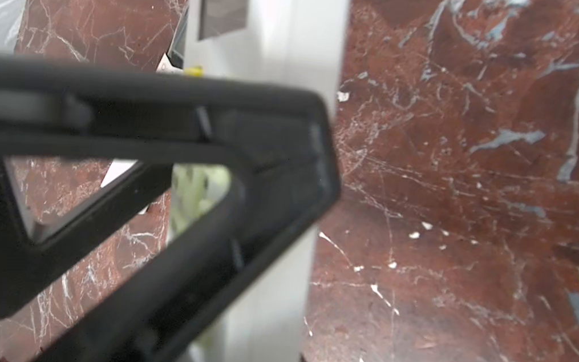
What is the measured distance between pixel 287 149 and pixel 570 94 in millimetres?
138

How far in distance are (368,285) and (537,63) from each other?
0.333ft

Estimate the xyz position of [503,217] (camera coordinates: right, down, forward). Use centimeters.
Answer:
(7.3, 1.1, 15.8)

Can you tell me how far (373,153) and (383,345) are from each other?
7.3 cm

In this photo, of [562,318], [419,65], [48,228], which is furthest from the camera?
[419,65]

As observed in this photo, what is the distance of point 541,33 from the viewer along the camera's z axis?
0.155 meters

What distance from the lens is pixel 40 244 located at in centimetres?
9.3

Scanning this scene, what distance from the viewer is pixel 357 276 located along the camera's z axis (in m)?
0.183

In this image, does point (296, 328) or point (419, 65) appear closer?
point (296, 328)

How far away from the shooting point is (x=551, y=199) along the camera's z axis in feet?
0.496

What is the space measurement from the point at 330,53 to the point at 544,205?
5.01 inches

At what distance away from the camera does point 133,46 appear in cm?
29.1

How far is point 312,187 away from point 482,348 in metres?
0.132

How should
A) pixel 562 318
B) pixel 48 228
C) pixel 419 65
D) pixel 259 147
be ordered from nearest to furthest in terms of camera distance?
pixel 259 147 → pixel 48 228 → pixel 562 318 → pixel 419 65

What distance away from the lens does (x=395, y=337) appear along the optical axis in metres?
0.173

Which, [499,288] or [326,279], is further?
[326,279]

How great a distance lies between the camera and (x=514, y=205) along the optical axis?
0.513ft

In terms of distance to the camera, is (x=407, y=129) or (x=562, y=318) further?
(x=407, y=129)

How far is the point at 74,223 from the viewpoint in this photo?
0.096 m

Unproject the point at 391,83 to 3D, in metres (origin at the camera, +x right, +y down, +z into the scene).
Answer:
(0.044, -0.041, 0.181)

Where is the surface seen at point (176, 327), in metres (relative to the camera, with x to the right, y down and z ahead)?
(-0.014, 0.016, 0.047)

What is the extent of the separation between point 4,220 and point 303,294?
0.076 meters

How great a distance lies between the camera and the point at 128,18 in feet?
0.985
